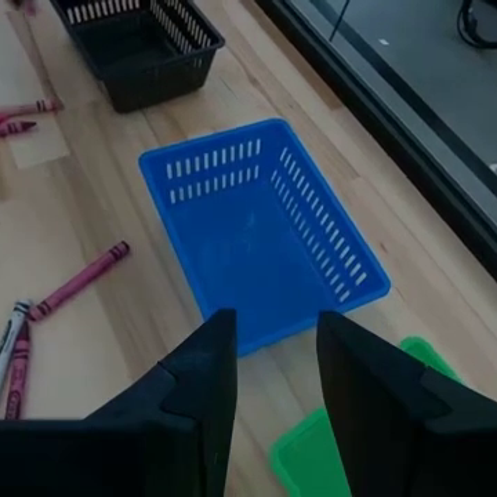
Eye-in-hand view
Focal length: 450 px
Prompt: If the pink crayon at (43, 105) tows the magenta crayon at (119, 250) behind it, which way is the pair heading in the image, right or left?
[A] left
[B] right
Response: [A]

Prompt: If the camera were level and pointing due south, would the black basket at (149, 42) be toward the east or west?
[A] east
[B] west
Response: [A]

Prompt: From the camera's view, which way should the magenta crayon at (119, 250) not be slid if it is meant to get closer to the pink crayon at (43, 105) sideways: left or right?
[A] left
[B] right
Response: [B]

